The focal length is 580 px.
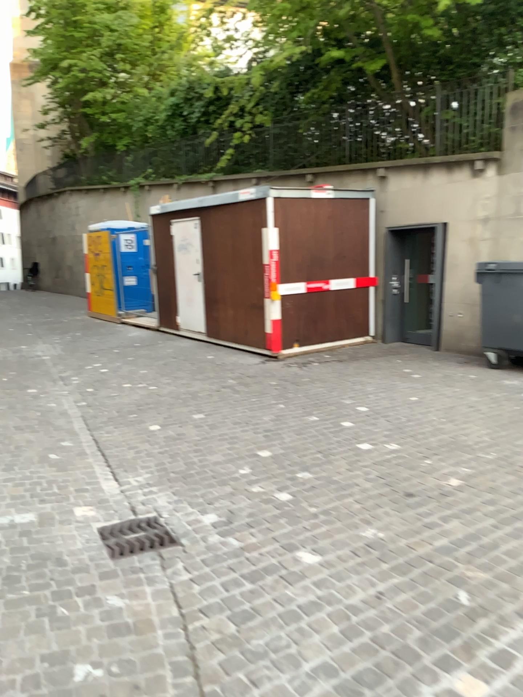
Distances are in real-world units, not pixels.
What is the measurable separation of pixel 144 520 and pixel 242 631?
1297 mm

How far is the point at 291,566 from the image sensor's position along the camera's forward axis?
288cm

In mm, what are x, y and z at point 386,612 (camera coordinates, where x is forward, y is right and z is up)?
(2467, 529, -1135)

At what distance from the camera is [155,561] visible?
2990 millimetres

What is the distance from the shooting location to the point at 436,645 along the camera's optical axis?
7.38 feet

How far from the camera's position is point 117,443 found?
4859mm

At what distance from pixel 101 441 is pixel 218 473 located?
128 cm

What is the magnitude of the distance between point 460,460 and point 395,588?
1809mm

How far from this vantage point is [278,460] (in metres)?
4.40

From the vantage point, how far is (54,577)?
280cm

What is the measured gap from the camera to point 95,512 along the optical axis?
3.61 meters

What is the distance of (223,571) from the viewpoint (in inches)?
113

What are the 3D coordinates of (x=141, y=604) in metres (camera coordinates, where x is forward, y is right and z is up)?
(2.58, -0.54, -1.15)

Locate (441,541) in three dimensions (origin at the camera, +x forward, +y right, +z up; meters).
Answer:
(3.05, 0.94, -1.03)

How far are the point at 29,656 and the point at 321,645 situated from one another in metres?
1.13

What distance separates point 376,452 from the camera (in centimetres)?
448
